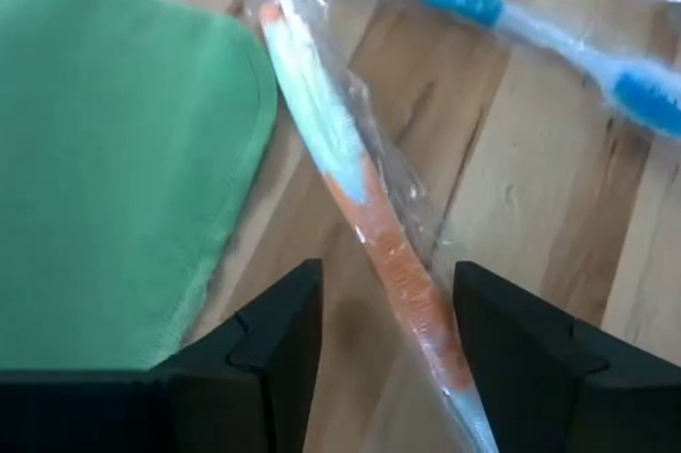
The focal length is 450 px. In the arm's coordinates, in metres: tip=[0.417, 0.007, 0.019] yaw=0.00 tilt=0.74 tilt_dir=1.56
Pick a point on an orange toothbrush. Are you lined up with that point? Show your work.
Orange toothbrush: at (372, 221)
Spot straight below the gripper: (385, 294)
Gap right in the image ≈ -0.003 m
Gap up in the image ≈ 0.019 m
Image right, in the arm's axes = (cos(yaw), sin(yaw)) = (cos(0.00), sin(0.00)) = (1.000, 0.000)
Image up, in the arm's axes = (-sin(yaw), cos(yaw)) = (0.000, 1.000)
Move = gap right * image right + gap up * image up = -0.003 * (1.000, 0.000) + 0.019 * (0.000, 1.000) = (-0.003, 0.019) m
Target = tip + move = (0.417, 0.007) + (-0.003, 0.019) = (0.414, 0.026) m
Length of the move = sqrt((-0.003)^2 + 0.019^2) = 0.019 m
Lined up (within 0.02 m)? 0.019 < 0.02, so yes
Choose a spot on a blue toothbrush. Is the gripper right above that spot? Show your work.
Blue toothbrush: at (550, 29)
Spot straight below the gripper: (385, 294)
Gap right in the image ≈ 0.055 m
Gap up in the image ≈ 0.083 m
Image right, in the arm's axes = (cos(yaw), sin(yaw)) = (cos(0.00), sin(0.00)) = (1.000, 0.000)
Image up, in the arm's axes = (-sin(yaw), cos(yaw)) = (0.000, 1.000)
Move = gap right * image right + gap up * image up = 0.055 * (1.000, 0.000) + 0.083 * (0.000, 1.000) = (0.055, 0.083) m
Target = tip + move = (0.417, 0.007) + (0.055, 0.083) = (0.472, 0.090) m
Length of the move = sqrt(0.055^2 + 0.083^2) = 0.100 m
Lined up (within 0.02 m)? 0.100 >= 0.02, so no
